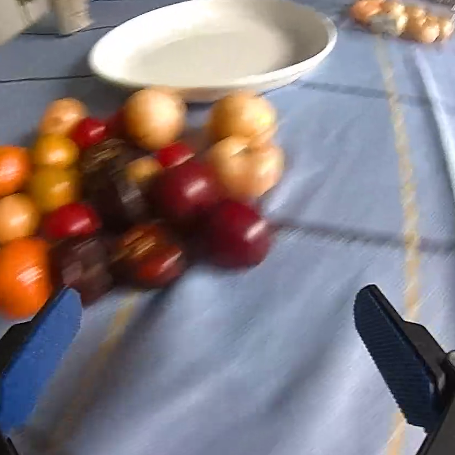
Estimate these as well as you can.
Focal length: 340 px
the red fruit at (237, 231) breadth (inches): 1.5
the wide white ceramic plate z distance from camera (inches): 14.5
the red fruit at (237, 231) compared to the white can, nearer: red fruit
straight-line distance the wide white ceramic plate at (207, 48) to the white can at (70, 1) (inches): 11.3
